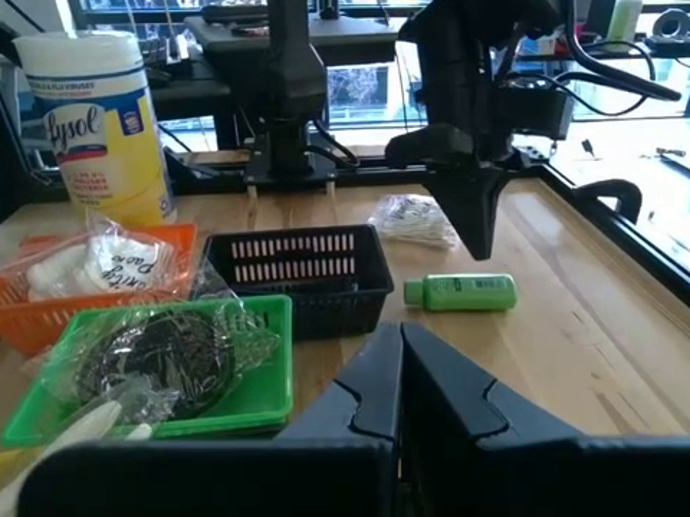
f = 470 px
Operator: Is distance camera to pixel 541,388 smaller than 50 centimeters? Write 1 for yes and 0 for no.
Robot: 1
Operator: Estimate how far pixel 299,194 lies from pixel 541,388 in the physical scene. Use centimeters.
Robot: About 41.4 centimeters
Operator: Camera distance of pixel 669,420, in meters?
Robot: About 0.308 meters
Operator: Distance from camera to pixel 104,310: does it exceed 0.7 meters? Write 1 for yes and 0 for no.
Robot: 0
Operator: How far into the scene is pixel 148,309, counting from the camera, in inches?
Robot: About 12.9 inches
